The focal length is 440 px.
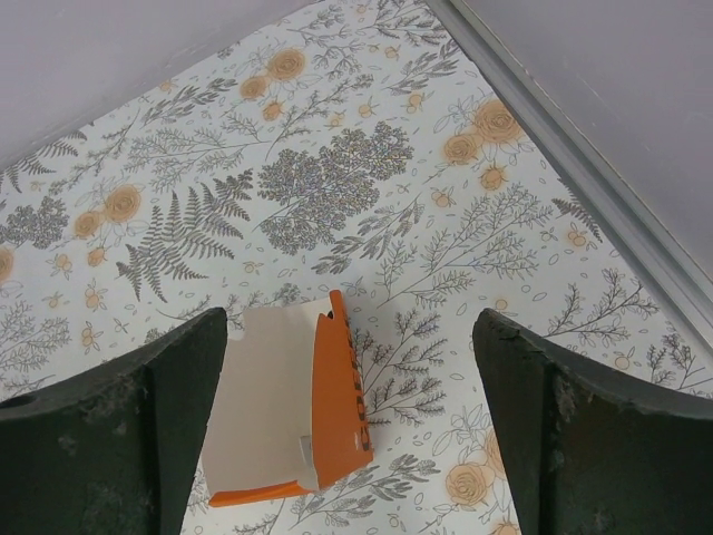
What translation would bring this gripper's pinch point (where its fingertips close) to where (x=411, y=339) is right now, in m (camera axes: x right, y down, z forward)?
(0.046, 0.036, 0.186)

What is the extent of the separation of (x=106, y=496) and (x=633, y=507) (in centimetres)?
9.0

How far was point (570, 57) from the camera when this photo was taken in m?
0.35

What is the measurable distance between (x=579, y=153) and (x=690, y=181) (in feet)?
0.27

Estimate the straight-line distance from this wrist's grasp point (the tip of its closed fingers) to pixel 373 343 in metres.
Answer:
0.20

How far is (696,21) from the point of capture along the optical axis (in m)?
0.25

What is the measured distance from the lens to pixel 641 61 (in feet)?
0.96

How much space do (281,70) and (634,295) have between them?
37.8 cm

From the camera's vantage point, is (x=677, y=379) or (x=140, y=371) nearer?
(x=140, y=371)

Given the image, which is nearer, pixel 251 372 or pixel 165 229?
pixel 251 372

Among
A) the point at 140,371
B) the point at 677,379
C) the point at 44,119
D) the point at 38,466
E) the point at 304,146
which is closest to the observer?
the point at 38,466

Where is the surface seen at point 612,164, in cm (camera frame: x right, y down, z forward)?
(20.9, -8.5, 35.2)

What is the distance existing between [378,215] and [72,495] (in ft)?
1.05

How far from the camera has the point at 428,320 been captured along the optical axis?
0.34 m

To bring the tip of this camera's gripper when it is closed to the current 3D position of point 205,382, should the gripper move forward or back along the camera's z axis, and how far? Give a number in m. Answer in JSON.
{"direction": "back", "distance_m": 0.019}

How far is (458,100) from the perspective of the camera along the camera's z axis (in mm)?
392

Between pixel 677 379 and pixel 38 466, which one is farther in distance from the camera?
pixel 677 379

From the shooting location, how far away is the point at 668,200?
0.33 metres

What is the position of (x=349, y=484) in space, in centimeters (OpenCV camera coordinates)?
(-0.4, 15.5, 31.3)

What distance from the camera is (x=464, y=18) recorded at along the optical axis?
42.8 centimetres

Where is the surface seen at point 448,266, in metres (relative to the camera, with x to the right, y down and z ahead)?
(0.075, -0.002, 0.347)

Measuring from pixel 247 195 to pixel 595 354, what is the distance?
1.031ft

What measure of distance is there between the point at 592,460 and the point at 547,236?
0.29 metres

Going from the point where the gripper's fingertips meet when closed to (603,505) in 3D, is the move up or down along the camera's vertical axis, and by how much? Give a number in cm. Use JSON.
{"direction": "down", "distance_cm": 2.4}

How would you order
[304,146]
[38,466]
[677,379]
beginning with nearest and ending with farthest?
1. [38,466]
2. [677,379]
3. [304,146]

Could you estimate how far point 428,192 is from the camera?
370 millimetres

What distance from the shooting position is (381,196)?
0.38 m
